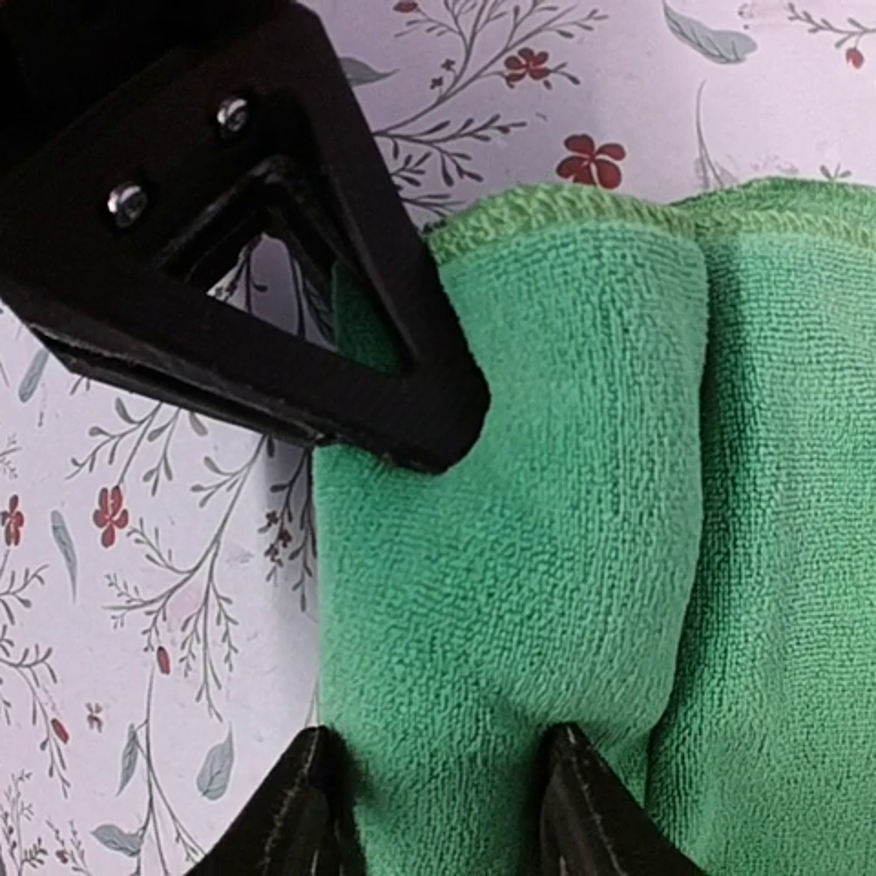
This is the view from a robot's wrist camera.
Move the end effector until it points at the green towel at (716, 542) — how far in each direction, sideways and vertical? -> right by 4.8 centimeters / up by 2.8 centimeters
Tell me how much farther the gripper must advance to line up with the green towel. -> approximately 1.8 centimeters
